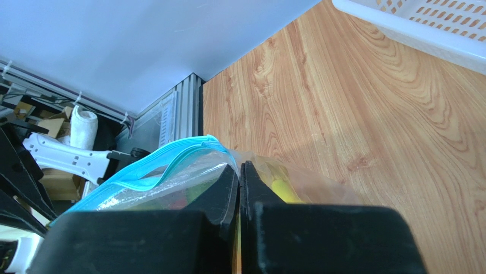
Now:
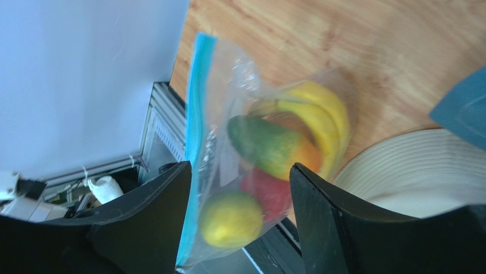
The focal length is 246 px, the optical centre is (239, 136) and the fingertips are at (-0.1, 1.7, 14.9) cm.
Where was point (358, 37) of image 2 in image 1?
[385, 183]
